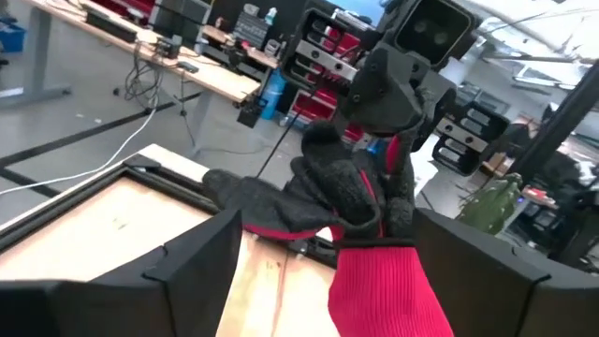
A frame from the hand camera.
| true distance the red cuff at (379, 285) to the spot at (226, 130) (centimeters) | 343.9 |
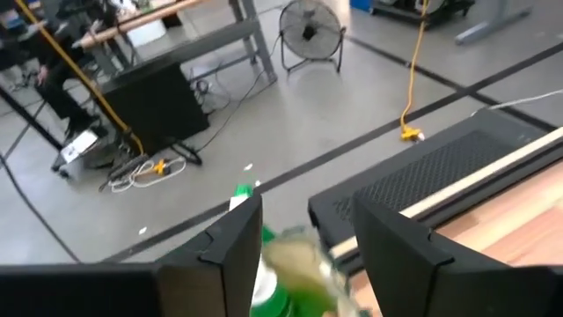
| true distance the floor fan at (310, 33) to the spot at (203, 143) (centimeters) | 133.9 |
